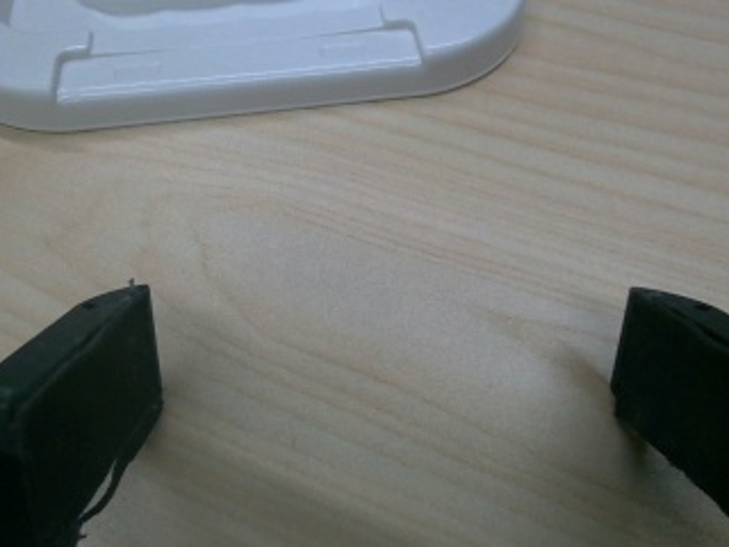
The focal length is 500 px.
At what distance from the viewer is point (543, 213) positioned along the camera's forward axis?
119mm

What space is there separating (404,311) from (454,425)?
0.025m

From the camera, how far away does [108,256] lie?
4.31 inches

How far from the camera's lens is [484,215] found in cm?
11.9

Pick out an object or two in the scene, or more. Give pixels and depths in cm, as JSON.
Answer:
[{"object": "white lid", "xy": [226, 51], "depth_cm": 12.8}]

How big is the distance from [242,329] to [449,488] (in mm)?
51

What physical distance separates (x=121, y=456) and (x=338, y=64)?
0.102 metres

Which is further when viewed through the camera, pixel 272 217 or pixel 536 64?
pixel 536 64

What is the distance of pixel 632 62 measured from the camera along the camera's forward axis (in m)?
0.145

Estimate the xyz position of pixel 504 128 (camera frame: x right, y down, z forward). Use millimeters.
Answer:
(37, -38, 132)

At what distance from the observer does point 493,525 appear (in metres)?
0.088

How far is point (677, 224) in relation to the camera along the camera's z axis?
4.71 inches

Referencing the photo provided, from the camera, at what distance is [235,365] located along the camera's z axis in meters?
0.099

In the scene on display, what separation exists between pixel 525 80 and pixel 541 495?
4.22 inches

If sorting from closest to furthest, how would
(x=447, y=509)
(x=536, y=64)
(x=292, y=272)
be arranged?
(x=447, y=509), (x=292, y=272), (x=536, y=64)

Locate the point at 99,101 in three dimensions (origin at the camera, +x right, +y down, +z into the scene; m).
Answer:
(-0.067, -0.043, 0.120)

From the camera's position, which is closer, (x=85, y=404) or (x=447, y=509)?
(x=85, y=404)

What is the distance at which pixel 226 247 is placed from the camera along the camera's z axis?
0.112 m
